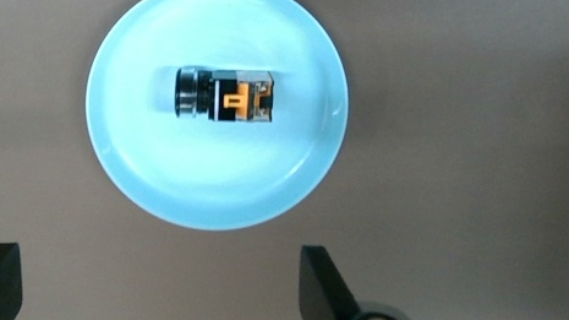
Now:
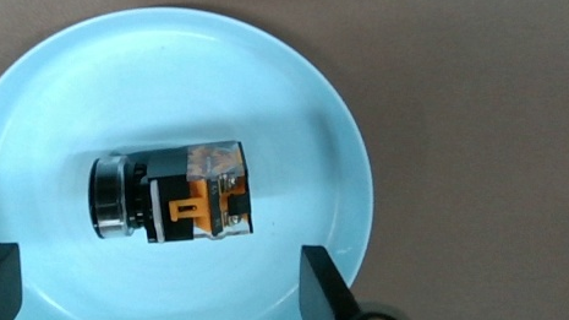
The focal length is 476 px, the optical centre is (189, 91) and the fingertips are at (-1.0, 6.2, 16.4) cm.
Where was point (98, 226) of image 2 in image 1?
[178, 107]
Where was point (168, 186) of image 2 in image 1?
[225, 84]
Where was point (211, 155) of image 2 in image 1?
[250, 74]
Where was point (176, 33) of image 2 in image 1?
out of view
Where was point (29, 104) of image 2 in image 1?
[142, 29]
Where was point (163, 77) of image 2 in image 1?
[227, 23]
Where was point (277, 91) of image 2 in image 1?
[295, 41]
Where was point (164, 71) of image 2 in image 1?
[228, 20]
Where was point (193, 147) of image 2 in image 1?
[239, 71]
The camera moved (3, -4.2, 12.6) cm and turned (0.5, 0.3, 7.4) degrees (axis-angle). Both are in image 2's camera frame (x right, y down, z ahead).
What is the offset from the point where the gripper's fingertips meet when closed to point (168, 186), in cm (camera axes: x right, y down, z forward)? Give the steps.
In image 1: (225, 84)
Lens distortion: small
Corrected for the turn = (225, 84) rotated by (-0.5, -0.3, -7.4) degrees = (222, 84)
Shift in y = 84 - 186 = -102 px
Pixels from centre = 84 - 91 = -7 px
Depth = (focal length * move down - pixels from centre * move ahead) / shift = (476 * (-4.2) - (-7) * 12.6) / (-102) = (-1999.2 - (-88.2)) / (-102) = -1911 / (-102) = 18.7 cm
Right of the camera = (x - centre x) * depth / focal length = (168 - 189) * 18.7 / 476 = -0.8 cm
Down from the camera = (y - centre y) * depth / focal length = (186 - 91) * 18.7 / 476 = 3.7 cm
From the fingertips = (right, down, depth) - fingertips = (-0.8, 3.7, 18.7) - (-1.0, 6.2, 16.4) = (0.2, -2.5, 2.3) cm
Between the fingers? no
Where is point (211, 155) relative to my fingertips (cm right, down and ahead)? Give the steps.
In image 1: (250, 74)
Lens distortion: small
Corrected for the turn = (250, 74) rotated by (-0.5, -0.3, -7.4) degrees = (245, 71)
Shift in y = 71 - 155 = -84 px
Pixels from centre = 71 - 91 = -20 px
Depth = (focal length * move down - pixels from centre * move ahead) / shift = (476 * (-4.2) - (-20) * 12.6) / (-84) = (-1999.2 - (-252)) / (-84) = -1747.2 / (-84) = 20.8 cm
Right of the camera = (x - centre x) * depth / focal length = (211 - 189) * 20.8 / 476 = 1.0 cm
Down from the camera = (y - centre y) * depth / focal length = (155 - 91) * 20.8 / 476 = 2.8 cm
From the fingertips = (right, down, depth) - fingertips = (1.0, 2.8, 20.8) - (-1.0, 6.2, 16.4) = (2.0, -3.4, 4.4) cm
Between the fingers? no
